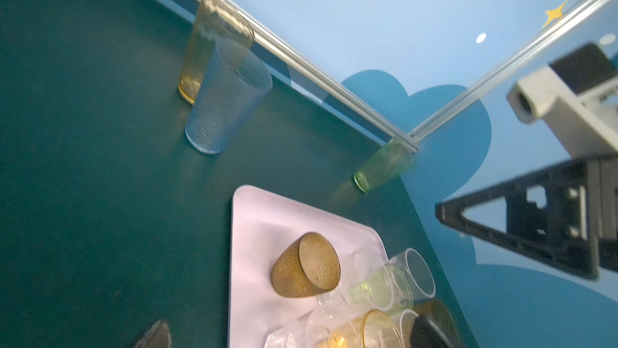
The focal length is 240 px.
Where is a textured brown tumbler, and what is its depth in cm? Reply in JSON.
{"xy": [305, 270], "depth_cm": 27.8}
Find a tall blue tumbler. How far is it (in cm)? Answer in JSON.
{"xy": [236, 85], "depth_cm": 28.9}
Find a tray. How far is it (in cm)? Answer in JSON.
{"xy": [272, 219], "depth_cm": 38.4}
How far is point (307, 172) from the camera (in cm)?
51.4
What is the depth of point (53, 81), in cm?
28.2
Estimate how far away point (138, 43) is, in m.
0.393
